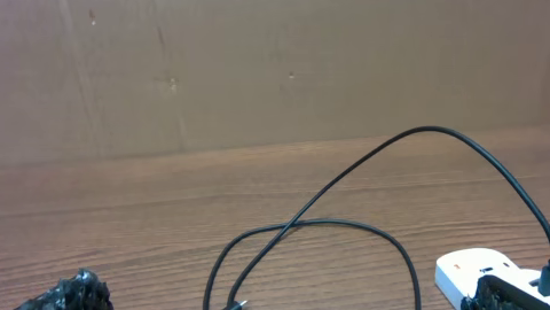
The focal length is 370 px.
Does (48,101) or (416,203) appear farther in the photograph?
(48,101)

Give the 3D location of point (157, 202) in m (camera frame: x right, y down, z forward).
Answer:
(-0.155, 0.063, 0.504)

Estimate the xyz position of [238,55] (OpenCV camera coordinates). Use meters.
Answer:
(-0.055, -0.154, 0.585)

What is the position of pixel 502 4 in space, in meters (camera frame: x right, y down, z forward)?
(0.340, -0.225, 0.535)

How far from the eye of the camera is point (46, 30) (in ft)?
1.91

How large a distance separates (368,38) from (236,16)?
0.20m

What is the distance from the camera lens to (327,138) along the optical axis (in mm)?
634

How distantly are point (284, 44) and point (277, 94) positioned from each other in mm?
80

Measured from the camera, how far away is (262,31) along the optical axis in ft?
1.86

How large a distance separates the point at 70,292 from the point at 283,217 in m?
0.37

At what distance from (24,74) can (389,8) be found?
57.8cm

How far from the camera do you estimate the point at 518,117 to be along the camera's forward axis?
0.61 meters

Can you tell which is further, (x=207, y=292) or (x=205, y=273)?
(x=205, y=273)

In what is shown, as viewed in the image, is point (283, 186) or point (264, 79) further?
point (264, 79)

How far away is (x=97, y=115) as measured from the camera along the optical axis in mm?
633

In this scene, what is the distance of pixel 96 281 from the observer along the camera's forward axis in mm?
92

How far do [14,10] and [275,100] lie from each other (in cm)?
41.0

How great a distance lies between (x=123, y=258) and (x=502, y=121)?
2.001 feet

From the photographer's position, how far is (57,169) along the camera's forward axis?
2.093ft

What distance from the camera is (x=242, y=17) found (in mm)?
561

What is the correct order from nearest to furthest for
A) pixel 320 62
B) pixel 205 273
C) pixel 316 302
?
pixel 316 302
pixel 205 273
pixel 320 62

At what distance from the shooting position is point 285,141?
0.64 metres

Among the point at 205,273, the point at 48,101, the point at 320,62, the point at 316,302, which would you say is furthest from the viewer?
the point at 48,101
